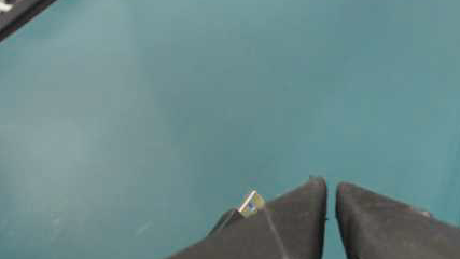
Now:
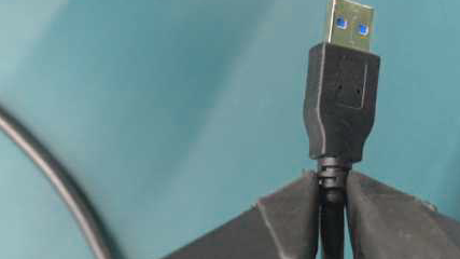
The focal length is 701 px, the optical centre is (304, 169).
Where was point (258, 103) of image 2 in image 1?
out of view
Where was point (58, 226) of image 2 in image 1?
out of view
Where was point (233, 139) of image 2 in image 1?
out of view
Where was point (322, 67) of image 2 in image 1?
moved
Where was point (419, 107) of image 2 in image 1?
out of view
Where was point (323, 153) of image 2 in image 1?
moved
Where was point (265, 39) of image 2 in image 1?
out of view
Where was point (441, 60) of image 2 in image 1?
out of view
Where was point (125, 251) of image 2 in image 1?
out of view
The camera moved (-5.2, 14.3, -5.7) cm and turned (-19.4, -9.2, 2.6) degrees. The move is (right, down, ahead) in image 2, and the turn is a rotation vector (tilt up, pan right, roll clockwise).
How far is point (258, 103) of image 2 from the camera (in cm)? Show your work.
Same point in image 1: out of view, so can't triangulate
Estimated depth ~ 24.1 cm
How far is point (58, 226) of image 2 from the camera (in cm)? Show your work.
Same point in image 1: out of view, so can't triangulate
Estimated depth ~ 22.2 cm
